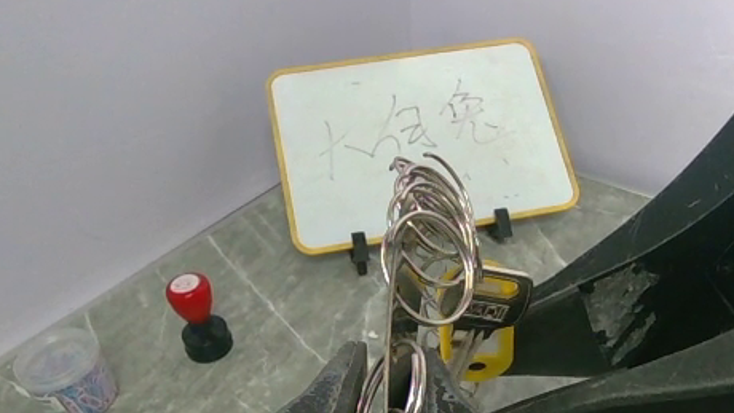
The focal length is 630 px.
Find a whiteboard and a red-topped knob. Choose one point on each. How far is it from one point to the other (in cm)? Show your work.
Whiteboard: pixel (473, 106), depth: about 67.3 cm
Red-topped knob: pixel (189, 291), depth: about 50.2 cm
Offset across the image: about 31.4 cm
Depth offset = 67.3 - 50.2 = 17.1 cm
Distance = sqrt(offset across the image^2 + depth offset^2) = sqrt(31.4^2 + 17.1^2) = 35.8 cm
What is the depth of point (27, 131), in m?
0.534
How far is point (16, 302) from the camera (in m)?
0.582
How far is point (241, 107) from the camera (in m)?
0.696
